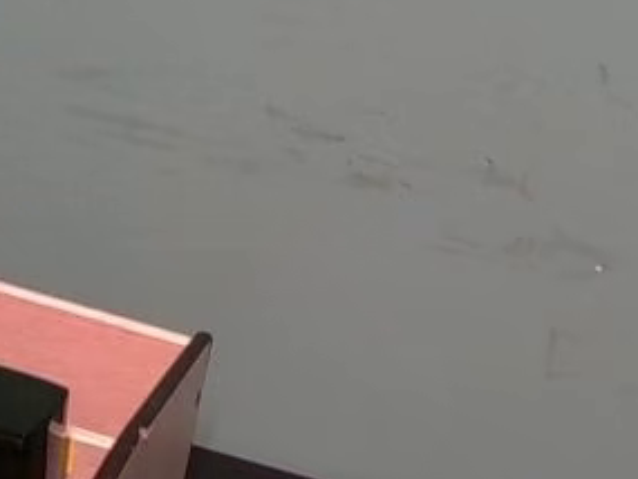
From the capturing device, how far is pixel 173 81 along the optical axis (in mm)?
434

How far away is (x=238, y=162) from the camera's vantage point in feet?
1.446

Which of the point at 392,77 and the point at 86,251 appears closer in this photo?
the point at 392,77

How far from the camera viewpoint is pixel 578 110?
1.324ft

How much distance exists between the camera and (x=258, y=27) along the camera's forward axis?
419mm

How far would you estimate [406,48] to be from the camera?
409 mm

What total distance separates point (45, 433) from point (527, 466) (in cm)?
30.5

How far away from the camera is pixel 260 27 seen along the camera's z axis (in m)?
0.419

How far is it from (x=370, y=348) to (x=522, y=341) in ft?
0.259

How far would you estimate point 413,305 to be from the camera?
0.447m

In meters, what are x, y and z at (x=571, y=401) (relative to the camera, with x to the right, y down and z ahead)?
(0.132, 0.085, 0.448)

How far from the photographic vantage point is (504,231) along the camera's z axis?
0.427 m

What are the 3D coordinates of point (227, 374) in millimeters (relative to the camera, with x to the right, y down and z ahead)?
(-49, 74, 478)

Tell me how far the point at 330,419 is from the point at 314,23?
0.676 ft

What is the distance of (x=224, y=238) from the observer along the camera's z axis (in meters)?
0.454

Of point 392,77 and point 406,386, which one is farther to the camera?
point 406,386

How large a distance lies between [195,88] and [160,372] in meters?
0.174

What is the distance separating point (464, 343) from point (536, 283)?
4.9 cm

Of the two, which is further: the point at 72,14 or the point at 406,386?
the point at 406,386

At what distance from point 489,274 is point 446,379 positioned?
0.205 feet

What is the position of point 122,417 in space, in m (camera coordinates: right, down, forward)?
(-0.069, 0.063, 0.314)
